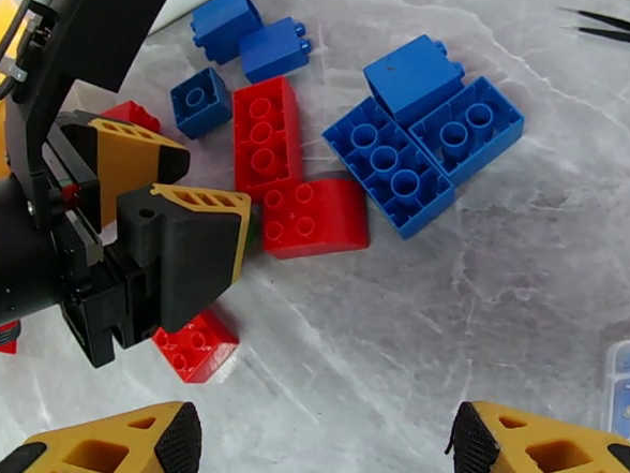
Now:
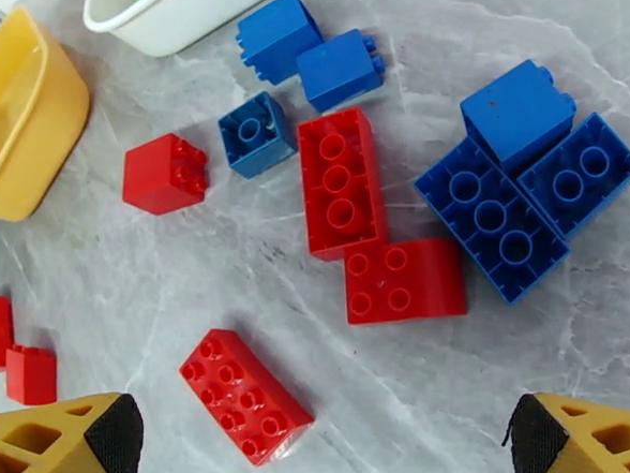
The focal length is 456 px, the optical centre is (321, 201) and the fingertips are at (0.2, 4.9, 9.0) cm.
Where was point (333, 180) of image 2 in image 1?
[258, 134]
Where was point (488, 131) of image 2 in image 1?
[384, 90]
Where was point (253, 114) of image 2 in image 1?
[199, 84]
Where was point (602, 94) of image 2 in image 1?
[499, 67]
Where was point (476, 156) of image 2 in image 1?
[376, 112]
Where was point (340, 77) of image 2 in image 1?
[272, 55]
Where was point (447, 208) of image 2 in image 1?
[350, 154]
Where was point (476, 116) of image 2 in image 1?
[375, 79]
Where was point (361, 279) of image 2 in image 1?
[275, 210]
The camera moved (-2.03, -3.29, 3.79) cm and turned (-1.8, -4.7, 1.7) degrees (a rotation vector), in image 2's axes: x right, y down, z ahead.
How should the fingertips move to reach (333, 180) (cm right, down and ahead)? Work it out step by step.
Same point in image 1: (258, 134)
Lens distortion: small
Corrected for the turn = (258, 134) rotated by (1.8, 4.7, -1.7) degrees = (293, 121)
Parallax in y = 121 - 180 = -59 px
Pixels from centre = 121 - 201 = -80 px
Depth = (focal length · move down - pixels from centre · move ahead) / parallax = (456 · (-3.29) - (-80) · 3.79) / (-59) = (-1500.24 - (-303.2)) / (-59) = -1197.04 / (-59) = 20.3 cm
Right of the camera = (x - centre x) · depth / focal length = (333 - 321) · 20.3 / 456 = 0.5 cm
Down from the camera = (y - centre y) · depth / focal length = (180 - 201) · 20.3 / 456 = -0.9 cm
Offset = (right, down, depth) - fingertips = (0.5, -0.9, 20.3) - (0.2, 4.9, 9.0) = (0.3, -5.8, 11.3) cm
Between the fingers? no
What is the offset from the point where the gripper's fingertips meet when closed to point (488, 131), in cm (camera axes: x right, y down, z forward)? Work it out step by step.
Same point in image 1: (384, 90)
Lens distortion: too large to triangulate
Estimated depth ≈ 16.7 cm
Right of the camera ≈ 6.5 cm
Down from the camera ≈ -2.7 cm
Offset = (right, down, depth) - fingertips = (6.5, -2.7, 16.7) - (0.2, 4.9, 9.0) = (6.3, -7.6, 7.7) cm
Between the fingers? no
